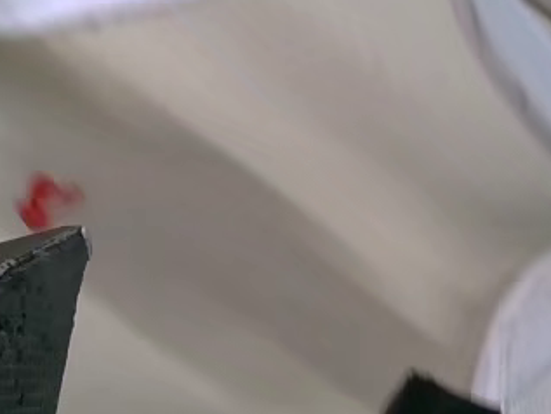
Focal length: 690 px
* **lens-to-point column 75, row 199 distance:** 134 millimetres
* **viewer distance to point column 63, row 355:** 89 millimetres
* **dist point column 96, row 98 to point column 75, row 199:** 28 millimetres
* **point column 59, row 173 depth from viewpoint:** 136 millimetres
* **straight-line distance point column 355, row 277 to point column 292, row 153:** 35 millimetres
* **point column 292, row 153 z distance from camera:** 171 millimetres
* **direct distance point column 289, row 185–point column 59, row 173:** 54 millimetres
